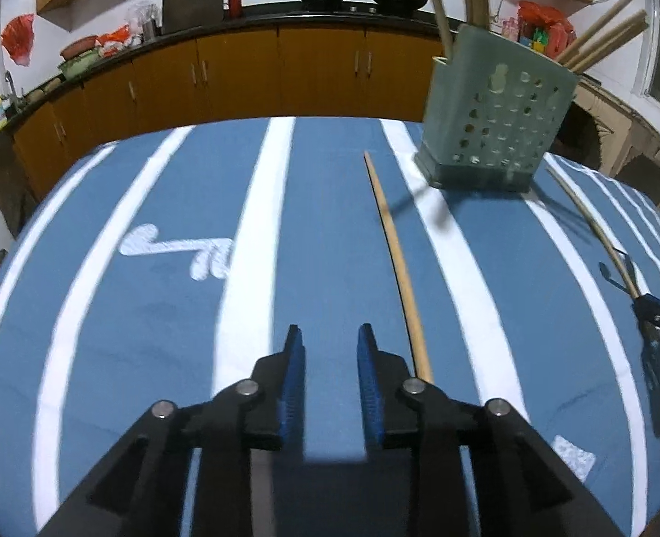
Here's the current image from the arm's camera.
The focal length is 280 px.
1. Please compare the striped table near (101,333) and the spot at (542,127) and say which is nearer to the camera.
the striped table near (101,333)
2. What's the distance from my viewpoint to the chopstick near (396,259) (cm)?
17.3 cm
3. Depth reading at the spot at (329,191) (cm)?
21.7 cm
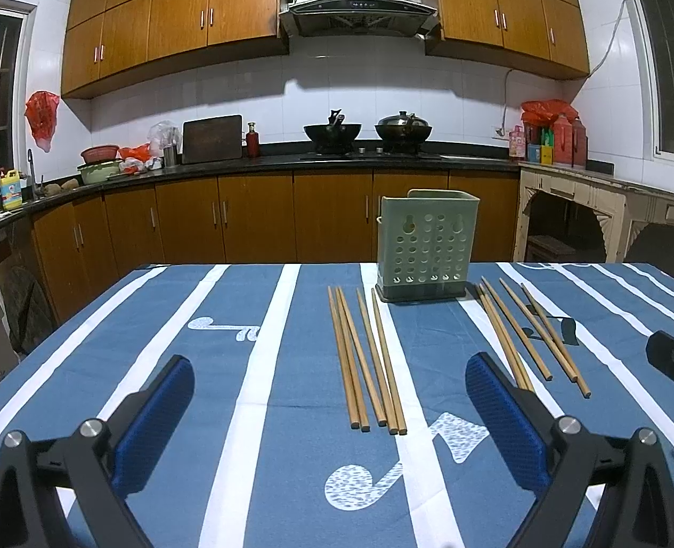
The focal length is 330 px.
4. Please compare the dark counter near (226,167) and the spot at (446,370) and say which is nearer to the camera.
the spot at (446,370)
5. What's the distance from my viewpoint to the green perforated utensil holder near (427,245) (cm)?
42.1 cm
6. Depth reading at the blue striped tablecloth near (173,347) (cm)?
34.0 cm
